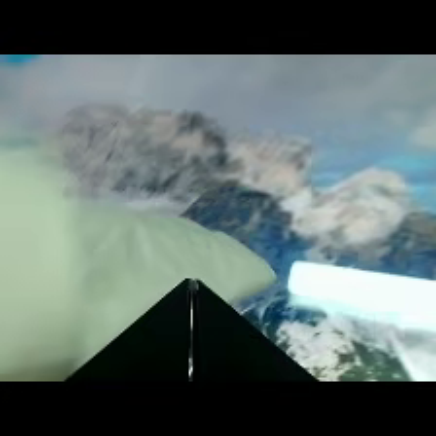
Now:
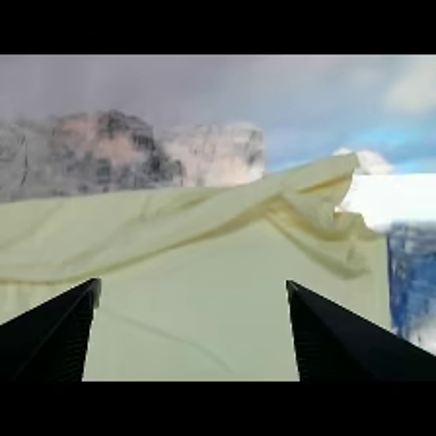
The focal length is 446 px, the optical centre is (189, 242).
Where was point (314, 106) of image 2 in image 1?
[356, 136]
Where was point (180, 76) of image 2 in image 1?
[252, 100]
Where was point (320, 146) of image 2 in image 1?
[356, 164]
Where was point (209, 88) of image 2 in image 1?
[275, 112]
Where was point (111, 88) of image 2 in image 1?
[195, 99]
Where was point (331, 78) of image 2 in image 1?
[372, 120]
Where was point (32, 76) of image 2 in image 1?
[129, 80]
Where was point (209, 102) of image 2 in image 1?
[273, 121]
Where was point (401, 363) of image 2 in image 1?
on the gripper
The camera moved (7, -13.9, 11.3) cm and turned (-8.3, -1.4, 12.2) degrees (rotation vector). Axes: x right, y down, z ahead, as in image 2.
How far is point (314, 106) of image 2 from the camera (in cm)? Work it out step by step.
In image 1: (356, 136)
Lens distortion: small
Corrected for the turn = (356, 136) rotated by (8.3, 1.4, -12.2) degrees = (343, 27)
Parallax in y = 27 - 106 = -79 px
Pixels from centre = 27 - 242 = -215 px
Depth = (focal length · move down - pixels from centre · move ahead) / parallax = (446 · (-13.9) - (-215) · 11.3) / (-79) = (-6199.4 - (-2429.5)) / (-79) = -3769.9 / (-79) = 47.7 cm
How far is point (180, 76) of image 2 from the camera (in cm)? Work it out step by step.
In image 1: (252, 100)
Lens distortion: small
Corrected for the turn = (252, 100) rotated by (8.3, 1.4, -12.2) degrees = (227, 12)
Parallax in y = 12 - 76 = -64 px
Pixels from centre = 12 - 242 = -230 px
Depth = (focal length · move down - pixels from centre · move ahead) / parallax = (446 · (-13.9) - (-230) · 11.3) / (-64) = (-6199.4 - (-2599)) / (-64) = -3600.4 / (-64) = 56.3 cm
